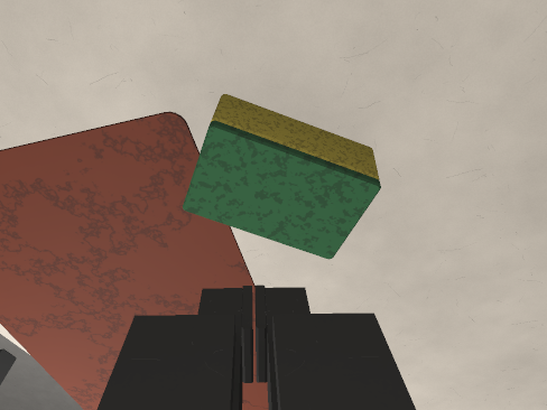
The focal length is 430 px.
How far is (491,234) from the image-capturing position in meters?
0.29

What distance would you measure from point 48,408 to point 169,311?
2.31 meters

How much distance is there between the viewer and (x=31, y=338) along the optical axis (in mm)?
420

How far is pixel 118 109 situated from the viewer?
25.3 centimetres

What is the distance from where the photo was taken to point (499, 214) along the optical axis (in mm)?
283

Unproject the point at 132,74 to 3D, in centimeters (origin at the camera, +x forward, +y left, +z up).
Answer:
(23.8, 8.1, 7.5)

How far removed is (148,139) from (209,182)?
2.39 inches

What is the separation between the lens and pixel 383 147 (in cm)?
25.8

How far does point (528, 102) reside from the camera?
23.4 cm

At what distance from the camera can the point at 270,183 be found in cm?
22.9

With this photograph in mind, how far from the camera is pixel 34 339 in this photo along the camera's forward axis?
42.1 cm

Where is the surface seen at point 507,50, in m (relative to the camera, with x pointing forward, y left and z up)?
(0.218, -0.117, 0.078)

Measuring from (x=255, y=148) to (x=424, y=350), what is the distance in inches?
10.30

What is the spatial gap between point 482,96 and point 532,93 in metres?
0.03
